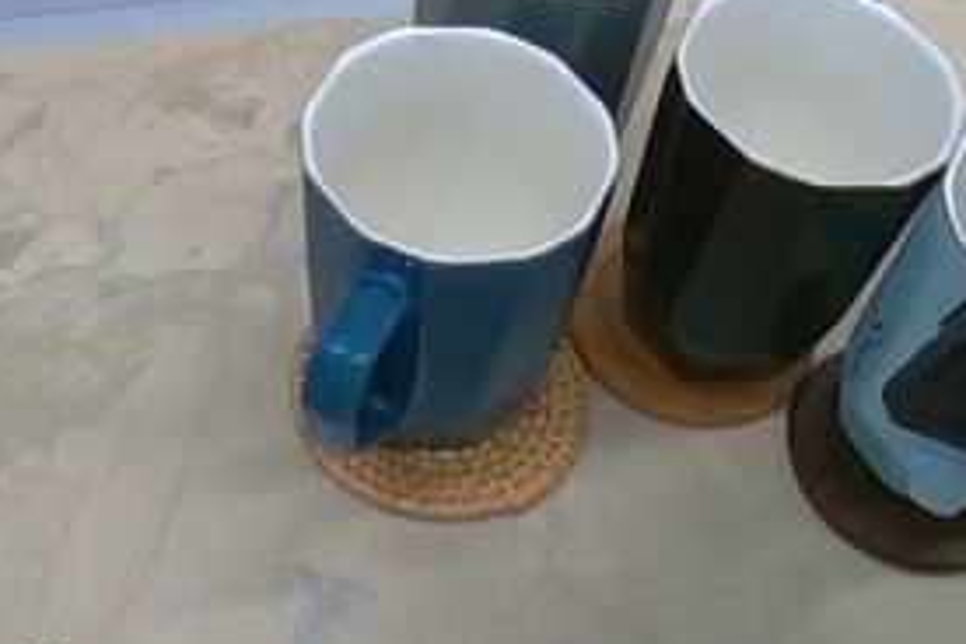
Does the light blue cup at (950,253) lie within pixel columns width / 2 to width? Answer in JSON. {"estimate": "yes"}
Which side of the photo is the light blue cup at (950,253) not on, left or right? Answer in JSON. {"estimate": "left"}
